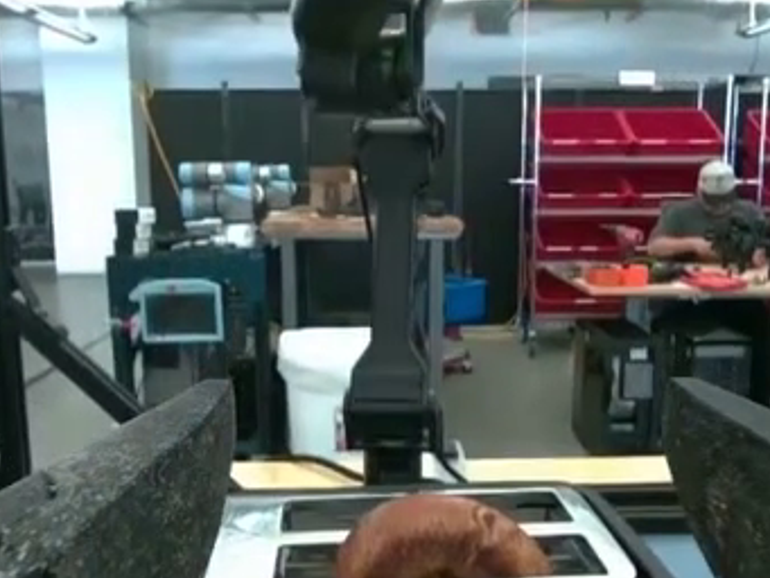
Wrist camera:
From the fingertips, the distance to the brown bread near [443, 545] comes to 0.19 metres.
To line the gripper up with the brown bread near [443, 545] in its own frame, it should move 0.01 metres right and 0.14 metres down.
